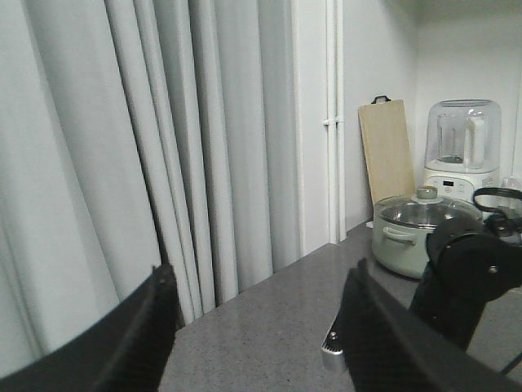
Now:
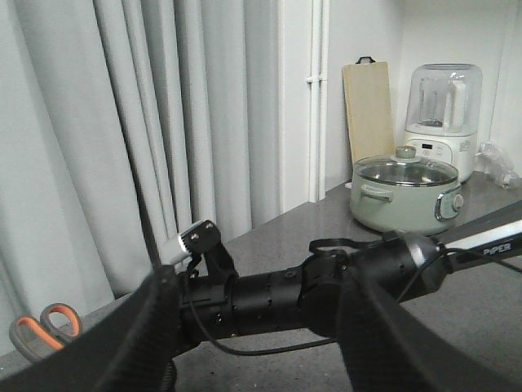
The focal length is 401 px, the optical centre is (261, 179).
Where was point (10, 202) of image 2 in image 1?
[37, 260]
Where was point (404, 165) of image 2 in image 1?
[425, 205]
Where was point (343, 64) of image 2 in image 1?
[359, 104]
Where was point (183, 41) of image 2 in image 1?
[202, 94]
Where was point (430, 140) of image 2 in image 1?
[450, 177]
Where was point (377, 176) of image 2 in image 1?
[398, 216]
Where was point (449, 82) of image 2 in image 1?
[467, 118]
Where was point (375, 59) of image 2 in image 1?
[390, 97]
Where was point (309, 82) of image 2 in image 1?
[326, 125]
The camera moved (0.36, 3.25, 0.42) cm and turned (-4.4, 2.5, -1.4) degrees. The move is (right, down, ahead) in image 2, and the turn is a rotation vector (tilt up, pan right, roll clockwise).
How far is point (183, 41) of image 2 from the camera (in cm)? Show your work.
Same point in image 1: (202, 94)
Lens distortion: small
With the camera's turn undone = (202, 94) rotated by (4.4, -2.5, 1.4) degrees = (185, 59)
Disparity in y = 59 - 41 = 18 px
Pixels from centre = 59 - 179 = -120 px
Depth = (focal length * move down - pixels from centre * move ahead) / disparity = (401 * 3.25 - (-120) * 0.42) / 18 = (1303.25 - (-50.4)) / 18 = 1353.65 / 18 = 75.2 cm
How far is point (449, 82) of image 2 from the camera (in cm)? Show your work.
Same point in image 1: (467, 118)
Lens distortion: small
With the camera's turn undone = (467, 118) rotated by (4.4, -2.5, 1.4) degrees = (450, 93)
Disparity in y = 93 - 82 = 11 px
Pixels from centre = 93 - 179 = -86 px
Depth = (focal length * move down - pixels from centre * move ahead) / disparity = (401 * 3.25 - (-86) * 0.42) / 11 = (1303.25 - (-36.12)) / 11 = 1339.37 / 11 = 121.8 cm
